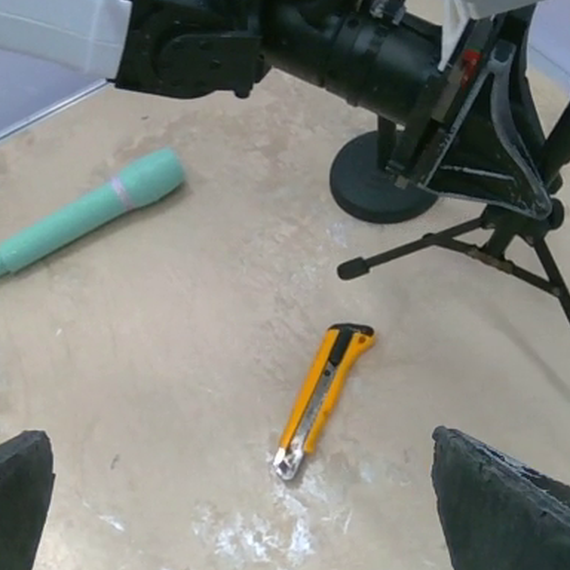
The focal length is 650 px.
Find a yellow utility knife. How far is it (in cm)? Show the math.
Position in the image: (348, 337)
Edges: (274, 472), (356, 324)
Size in pixels = √((356 - 274)² + (472 - 324)²) = 169 px
True size ≈ 14.0 cm
Distance from the camera = focal length · true size / size in pixels = 650 · 14.0 / 169 = 53.8 cm
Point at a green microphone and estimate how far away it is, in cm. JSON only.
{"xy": [150, 177], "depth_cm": 63.7}
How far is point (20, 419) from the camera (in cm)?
57.4
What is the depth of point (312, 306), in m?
0.579
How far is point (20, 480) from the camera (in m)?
0.125
